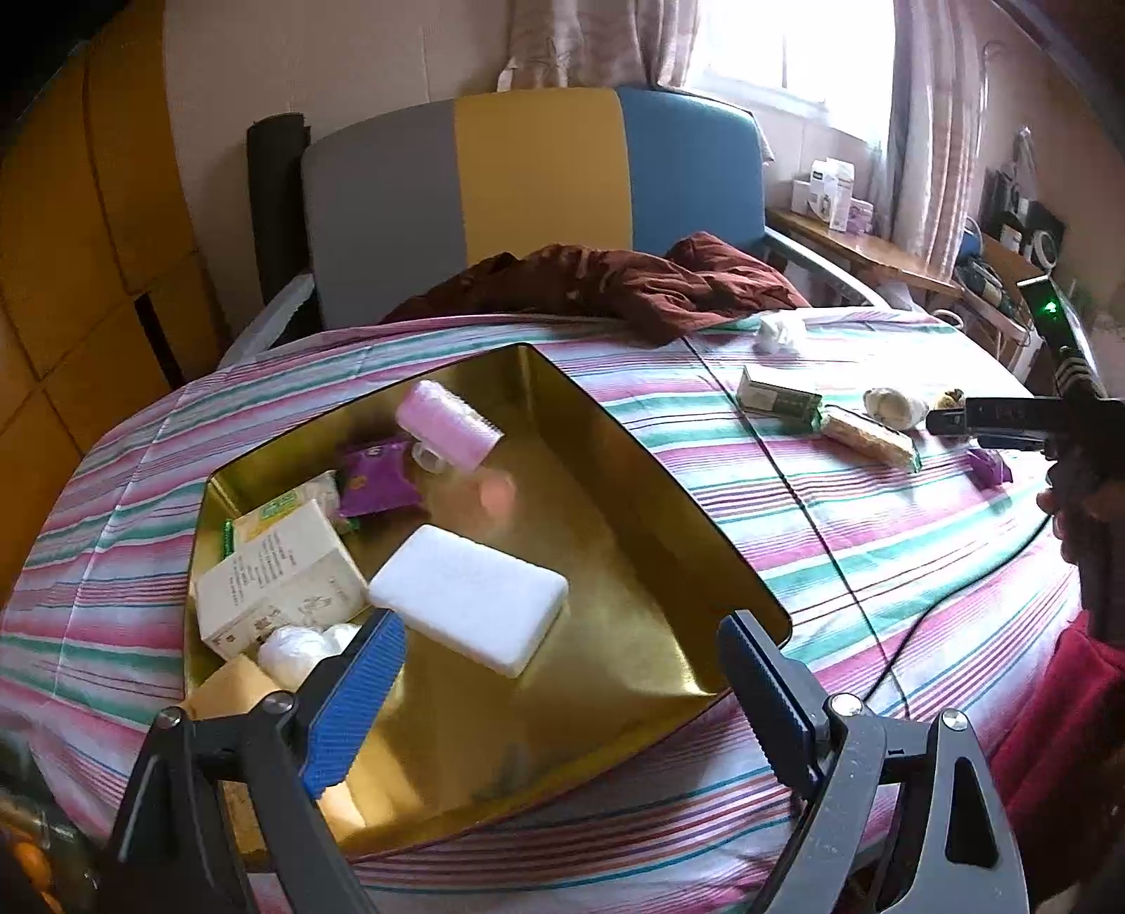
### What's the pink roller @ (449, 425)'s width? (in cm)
3.9

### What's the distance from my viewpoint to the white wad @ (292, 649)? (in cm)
16.5

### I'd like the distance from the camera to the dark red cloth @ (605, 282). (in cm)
41.2

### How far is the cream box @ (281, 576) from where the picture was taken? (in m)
0.183

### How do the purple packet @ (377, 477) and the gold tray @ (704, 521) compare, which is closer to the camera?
gold tray

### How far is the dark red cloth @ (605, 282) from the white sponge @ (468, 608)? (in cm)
35.8

